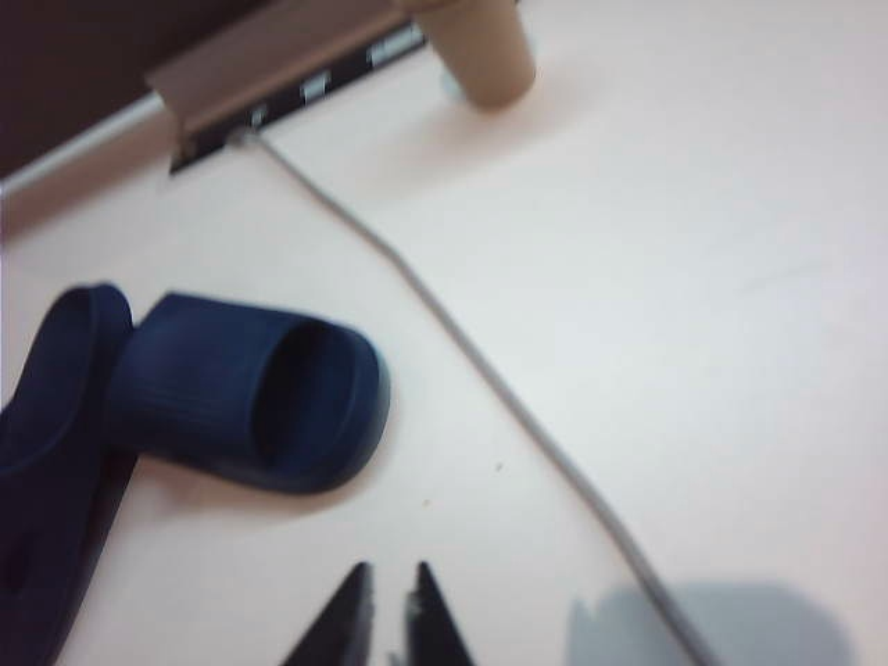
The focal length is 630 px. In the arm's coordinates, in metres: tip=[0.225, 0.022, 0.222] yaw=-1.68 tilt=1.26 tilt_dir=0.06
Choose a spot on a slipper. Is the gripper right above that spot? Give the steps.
Slipper: at (250, 394)
Spot straight below the gripper: below the image
Gap right in the image ≈ -0.175 m
Gap up in the image ≈ 0.148 m
Image right, in the arm's axes = (cos(yaw), sin(yaw)) = (cos(-1.68), sin(-1.68)) = (-0.109, -0.994)
Image up, in the arm's axes = (-sin(yaw), cos(yaw)) = (0.994, -0.109)
Move = gap right * image right + gap up * image up = -0.175 * (-0.109, -0.994) + 0.148 * (0.994, -0.109) = (0.166, 0.158) m
Target = tip + move = (0.225, 0.022) + (0.166, 0.158) = (0.391, 0.180) m
Length of the move = sqrt(0.166^2 + 0.158^2) = 0.229 m
Lined up (within 0.02 m)? 0.229 >= 0.02, so no
